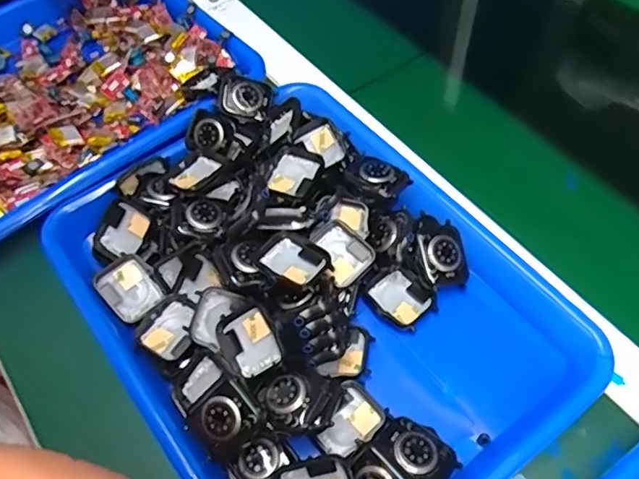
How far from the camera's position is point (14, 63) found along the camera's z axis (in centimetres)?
53.4

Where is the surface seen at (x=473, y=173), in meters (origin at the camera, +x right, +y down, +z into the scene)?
(0.296, -0.125, 1.087)

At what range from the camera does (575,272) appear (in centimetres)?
112.8

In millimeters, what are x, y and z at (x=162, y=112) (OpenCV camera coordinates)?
(-131, -106, 478)

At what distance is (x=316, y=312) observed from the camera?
337mm

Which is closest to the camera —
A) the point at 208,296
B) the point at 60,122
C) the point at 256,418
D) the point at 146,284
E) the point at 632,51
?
the point at 256,418

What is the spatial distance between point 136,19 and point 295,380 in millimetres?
396

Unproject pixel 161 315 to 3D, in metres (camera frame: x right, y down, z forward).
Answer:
(-0.104, 0.051, 0.373)

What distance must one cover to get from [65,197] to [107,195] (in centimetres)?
3.0

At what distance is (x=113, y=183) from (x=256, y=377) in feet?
0.625

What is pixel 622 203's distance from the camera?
40.89 inches

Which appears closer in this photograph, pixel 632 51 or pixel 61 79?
pixel 61 79

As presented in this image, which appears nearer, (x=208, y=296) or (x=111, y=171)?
(x=208, y=296)

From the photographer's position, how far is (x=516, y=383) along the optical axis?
350mm

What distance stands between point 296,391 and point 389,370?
2.73 inches

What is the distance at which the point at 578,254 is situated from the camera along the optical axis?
3.648 ft

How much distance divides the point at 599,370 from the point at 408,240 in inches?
5.48

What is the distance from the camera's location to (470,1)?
2.859 ft

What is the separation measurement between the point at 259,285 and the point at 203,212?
2.95 inches

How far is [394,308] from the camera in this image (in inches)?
15.08

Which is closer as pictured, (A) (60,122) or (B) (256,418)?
(B) (256,418)

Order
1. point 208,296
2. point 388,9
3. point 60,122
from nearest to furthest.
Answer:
point 208,296 → point 60,122 → point 388,9

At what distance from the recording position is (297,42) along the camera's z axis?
820 mm
